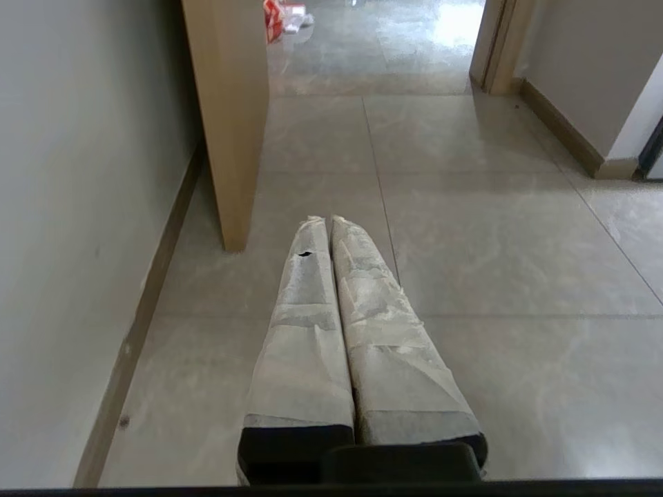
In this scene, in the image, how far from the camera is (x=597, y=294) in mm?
1139

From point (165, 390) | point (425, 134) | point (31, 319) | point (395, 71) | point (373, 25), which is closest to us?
point (31, 319)

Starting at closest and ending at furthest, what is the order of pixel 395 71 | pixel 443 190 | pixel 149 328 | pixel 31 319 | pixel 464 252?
pixel 31 319, pixel 149 328, pixel 464 252, pixel 443 190, pixel 395 71

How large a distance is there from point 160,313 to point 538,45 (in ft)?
5.717

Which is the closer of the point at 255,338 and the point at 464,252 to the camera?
the point at 255,338

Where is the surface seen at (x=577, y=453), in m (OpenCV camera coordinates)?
(0.438, 0.368, 0.841)

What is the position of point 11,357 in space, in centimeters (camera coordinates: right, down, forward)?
(-40.4, 13.8, 52.9)

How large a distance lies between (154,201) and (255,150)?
415 mm

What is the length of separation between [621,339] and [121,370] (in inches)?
41.94

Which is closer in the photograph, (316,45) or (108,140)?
(108,140)

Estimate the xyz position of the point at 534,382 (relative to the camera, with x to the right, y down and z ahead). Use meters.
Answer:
(0.408, 0.271, 0.947)

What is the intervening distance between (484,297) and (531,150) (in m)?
0.786

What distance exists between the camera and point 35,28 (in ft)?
1.906

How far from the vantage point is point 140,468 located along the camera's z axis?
765 mm

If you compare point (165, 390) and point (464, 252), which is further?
point (464, 252)

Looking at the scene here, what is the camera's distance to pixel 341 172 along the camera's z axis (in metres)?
1.514

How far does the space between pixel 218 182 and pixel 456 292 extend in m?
0.631

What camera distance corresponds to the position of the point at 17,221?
54.3 centimetres

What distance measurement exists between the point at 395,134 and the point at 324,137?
26.5 centimetres

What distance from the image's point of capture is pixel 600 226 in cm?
134.0

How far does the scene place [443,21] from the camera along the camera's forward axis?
280.3cm

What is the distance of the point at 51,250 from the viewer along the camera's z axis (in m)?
0.624

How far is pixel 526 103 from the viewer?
6.344ft
